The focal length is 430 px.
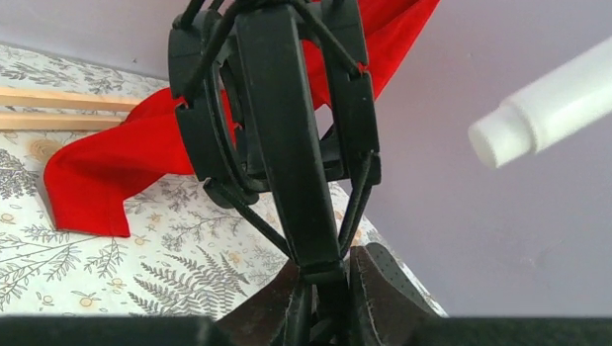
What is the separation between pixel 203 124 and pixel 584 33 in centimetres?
75.7

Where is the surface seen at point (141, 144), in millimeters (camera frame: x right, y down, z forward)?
(-162, -27, 438)

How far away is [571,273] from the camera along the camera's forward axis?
2.205 feet

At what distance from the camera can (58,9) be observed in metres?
0.566

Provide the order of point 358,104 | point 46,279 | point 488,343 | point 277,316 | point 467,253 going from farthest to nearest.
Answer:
point 467,253 → point 46,279 → point 358,104 → point 277,316 → point 488,343

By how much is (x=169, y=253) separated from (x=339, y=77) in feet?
1.221

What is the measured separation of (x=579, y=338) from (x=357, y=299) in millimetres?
67

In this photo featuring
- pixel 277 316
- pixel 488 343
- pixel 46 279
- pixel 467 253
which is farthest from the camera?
pixel 467 253

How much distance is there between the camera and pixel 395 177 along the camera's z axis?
0.842m

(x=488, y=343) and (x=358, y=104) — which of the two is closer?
(x=488, y=343)

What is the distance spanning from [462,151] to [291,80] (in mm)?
744

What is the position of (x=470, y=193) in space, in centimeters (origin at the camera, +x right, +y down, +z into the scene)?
(30.4, 3.7, 76.4)

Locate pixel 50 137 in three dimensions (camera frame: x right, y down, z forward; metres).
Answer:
(-0.261, -0.035, 0.457)

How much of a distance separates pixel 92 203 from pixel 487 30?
682 mm

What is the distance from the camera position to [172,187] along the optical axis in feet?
1.693

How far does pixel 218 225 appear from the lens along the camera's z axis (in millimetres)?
517

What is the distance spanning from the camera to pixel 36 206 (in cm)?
38.6

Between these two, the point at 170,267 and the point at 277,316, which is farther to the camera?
the point at 170,267

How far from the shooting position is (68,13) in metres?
0.576

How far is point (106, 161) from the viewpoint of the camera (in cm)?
42.5

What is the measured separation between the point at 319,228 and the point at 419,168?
2.461 ft

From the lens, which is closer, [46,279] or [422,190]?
[46,279]

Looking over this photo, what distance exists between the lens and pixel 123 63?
0.677m
